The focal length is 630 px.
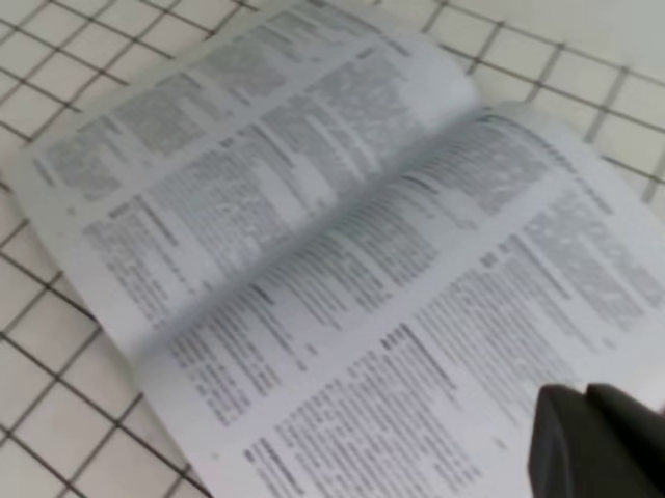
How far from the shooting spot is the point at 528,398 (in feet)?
0.85

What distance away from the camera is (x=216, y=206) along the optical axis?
31.5 cm

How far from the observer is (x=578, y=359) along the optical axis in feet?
0.87

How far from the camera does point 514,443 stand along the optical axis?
0.836 feet

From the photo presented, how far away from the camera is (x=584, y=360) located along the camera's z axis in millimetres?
266

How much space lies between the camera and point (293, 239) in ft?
1.01

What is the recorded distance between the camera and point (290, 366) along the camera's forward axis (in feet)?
0.87

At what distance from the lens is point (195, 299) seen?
0.29 m
